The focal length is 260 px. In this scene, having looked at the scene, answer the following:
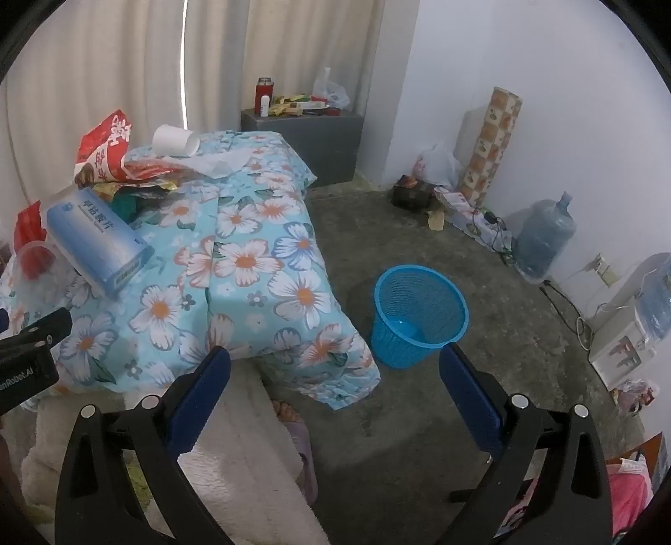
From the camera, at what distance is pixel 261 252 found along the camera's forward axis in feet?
0.889

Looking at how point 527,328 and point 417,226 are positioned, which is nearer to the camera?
point 527,328

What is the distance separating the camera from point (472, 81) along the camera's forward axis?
3.463ft

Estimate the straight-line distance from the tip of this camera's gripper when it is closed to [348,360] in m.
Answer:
0.196

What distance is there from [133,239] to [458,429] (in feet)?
2.712

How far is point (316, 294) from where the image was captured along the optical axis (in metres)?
0.249

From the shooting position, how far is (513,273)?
1074mm

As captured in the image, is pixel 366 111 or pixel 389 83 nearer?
pixel 389 83

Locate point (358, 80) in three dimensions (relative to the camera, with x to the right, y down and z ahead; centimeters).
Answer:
(15.1, -118.6, 123.3)

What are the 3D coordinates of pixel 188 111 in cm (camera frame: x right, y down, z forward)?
(-67.7, -77.5, 88.8)

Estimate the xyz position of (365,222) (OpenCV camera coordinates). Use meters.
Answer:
(0.150, -0.250, 1.172)

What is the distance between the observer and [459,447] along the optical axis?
54.5 centimetres

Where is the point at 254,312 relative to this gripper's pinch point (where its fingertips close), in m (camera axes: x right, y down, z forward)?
(-0.071, -0.006, 0.091)

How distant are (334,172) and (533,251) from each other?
1.127 m

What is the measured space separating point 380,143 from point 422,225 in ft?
1.690

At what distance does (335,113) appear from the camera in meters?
1.092

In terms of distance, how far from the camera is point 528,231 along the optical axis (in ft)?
3.334

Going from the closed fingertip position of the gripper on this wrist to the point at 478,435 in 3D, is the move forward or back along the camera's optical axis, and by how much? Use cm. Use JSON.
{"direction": "back", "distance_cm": 6.5}

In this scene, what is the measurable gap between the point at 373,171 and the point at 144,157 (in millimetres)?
1223

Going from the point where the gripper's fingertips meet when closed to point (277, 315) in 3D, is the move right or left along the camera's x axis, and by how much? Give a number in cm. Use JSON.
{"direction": "left", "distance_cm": 5.0}

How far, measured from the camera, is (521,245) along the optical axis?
3.493 feet

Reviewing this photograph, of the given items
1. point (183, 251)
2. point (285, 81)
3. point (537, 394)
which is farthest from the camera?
point (285, 81)

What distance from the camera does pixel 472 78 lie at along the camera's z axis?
3.400 ft

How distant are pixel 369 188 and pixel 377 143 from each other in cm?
26.9

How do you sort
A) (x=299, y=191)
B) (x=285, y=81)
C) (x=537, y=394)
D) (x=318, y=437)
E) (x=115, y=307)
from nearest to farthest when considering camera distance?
(x=115, y=307), (x=299, y=191), (x=318, y=437), (x=537, y=394), (x=285, y=81)

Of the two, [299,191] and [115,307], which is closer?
[115,307]

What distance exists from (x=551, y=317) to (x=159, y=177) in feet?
4.768
